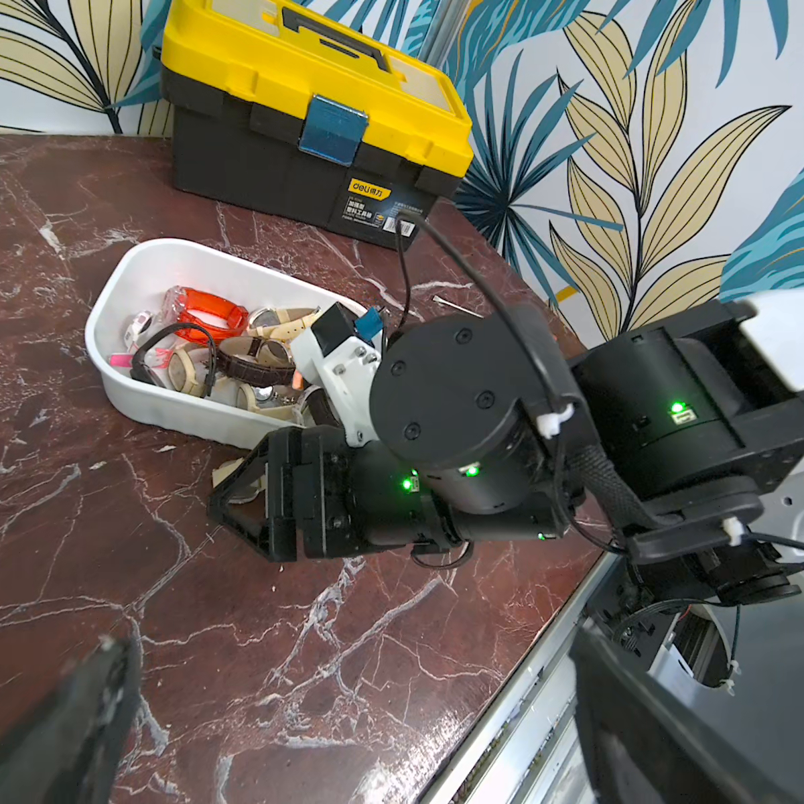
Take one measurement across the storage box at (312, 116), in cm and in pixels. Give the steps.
Physical size: about 34.7 cm
Opposite edges: (162, 74), (470, 161)
Size in the image = sqrt((470 - 162)^2 + (161 - 74)^2) = 320 px
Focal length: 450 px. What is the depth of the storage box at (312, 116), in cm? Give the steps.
Distance from the camera = focal length * physical size / size in the image = 450 * 34.7 / 320 = 48.8 cm
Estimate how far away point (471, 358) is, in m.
0.16
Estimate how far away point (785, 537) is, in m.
0.34
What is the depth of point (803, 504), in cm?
32.2
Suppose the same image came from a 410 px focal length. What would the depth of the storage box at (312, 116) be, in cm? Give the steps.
Distance from the camera = focal length * physical size / size in the image = 410 * 34.7 / 320 = 44.5 cm
